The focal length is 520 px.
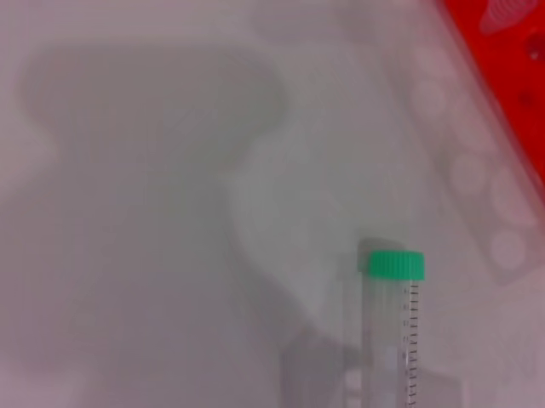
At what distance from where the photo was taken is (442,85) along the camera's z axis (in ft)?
0.798

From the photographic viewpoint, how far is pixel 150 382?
0.646 feet

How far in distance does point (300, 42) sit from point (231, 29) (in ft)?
0.102

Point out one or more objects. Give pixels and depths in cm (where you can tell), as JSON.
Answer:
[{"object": "tube", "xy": [390, 331]}, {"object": "rack", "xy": [502, 33], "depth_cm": 23.9}]

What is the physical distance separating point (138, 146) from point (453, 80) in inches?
5.82

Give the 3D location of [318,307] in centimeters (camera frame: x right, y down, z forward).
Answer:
(2.2, 4.2, 21.6)

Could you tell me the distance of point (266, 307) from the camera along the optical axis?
0.697 feet

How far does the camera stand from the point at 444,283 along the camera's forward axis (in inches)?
9.12

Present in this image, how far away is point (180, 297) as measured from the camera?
0.673 ft

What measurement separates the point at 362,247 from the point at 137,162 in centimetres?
10.2

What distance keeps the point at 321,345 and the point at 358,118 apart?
100mm

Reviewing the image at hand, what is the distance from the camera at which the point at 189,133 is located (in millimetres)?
220

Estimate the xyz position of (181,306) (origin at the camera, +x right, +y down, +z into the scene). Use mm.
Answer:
(-33, 40, 205)

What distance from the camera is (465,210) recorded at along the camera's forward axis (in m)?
0.235

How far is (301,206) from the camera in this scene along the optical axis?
222 mm
